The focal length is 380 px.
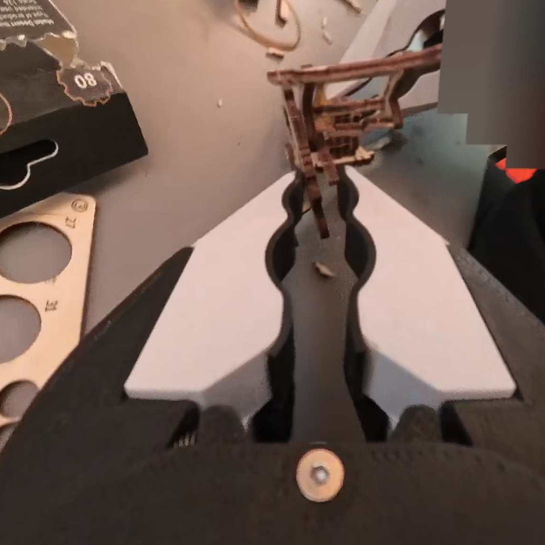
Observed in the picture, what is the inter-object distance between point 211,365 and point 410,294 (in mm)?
42

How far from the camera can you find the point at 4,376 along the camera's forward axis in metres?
0.126

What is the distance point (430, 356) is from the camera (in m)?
0.068

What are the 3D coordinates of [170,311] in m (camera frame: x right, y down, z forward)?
(-0.020, 0.007, 0.082)

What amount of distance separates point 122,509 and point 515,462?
5.2 cm

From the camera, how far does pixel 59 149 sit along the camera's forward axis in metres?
0.133

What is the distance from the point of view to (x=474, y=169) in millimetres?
313

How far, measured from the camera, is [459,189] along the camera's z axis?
0.290 m

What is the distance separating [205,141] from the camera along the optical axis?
0.602 feet

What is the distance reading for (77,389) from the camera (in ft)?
0.237

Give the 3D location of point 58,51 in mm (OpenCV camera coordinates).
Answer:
(-74, -79, 133)

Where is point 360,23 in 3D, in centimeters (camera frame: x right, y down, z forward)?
(7.6, -21.6, 29.1)

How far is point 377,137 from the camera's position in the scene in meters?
0.250

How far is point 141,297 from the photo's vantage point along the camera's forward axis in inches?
3.40
